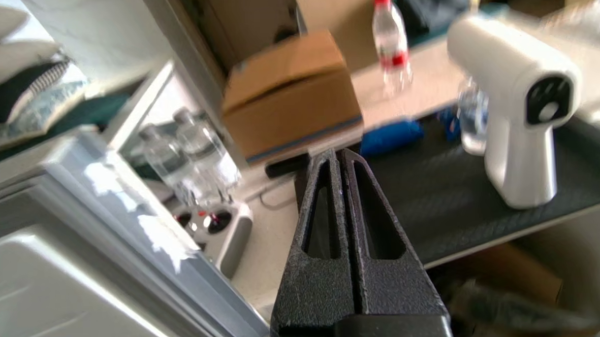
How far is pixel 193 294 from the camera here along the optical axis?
36.4 centimetres

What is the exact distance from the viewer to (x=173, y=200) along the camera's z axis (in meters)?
0.709

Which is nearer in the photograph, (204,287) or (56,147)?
(56,147)

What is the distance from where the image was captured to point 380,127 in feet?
1.860

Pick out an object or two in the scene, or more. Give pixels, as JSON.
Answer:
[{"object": "cardboard box", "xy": [289, 93]}]

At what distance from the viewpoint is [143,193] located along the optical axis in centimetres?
32.0

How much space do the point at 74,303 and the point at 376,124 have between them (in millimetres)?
555

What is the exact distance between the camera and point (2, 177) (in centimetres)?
26.2

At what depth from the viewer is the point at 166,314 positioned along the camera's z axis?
0.351 metres

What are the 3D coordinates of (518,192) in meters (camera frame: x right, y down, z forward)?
(0.264, 0.029, 0.389)

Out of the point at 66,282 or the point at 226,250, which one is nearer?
the point at 66,282

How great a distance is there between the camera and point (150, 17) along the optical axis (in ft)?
6.906

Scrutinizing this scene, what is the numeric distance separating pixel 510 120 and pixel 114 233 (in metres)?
0.406

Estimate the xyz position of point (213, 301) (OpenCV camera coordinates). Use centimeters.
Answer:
(-10.1, 15.6, 38.9)

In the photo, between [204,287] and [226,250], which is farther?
[226,250]

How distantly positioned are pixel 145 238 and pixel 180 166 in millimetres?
367

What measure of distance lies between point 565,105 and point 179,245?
1.357 ft

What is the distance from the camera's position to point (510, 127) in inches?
13.89
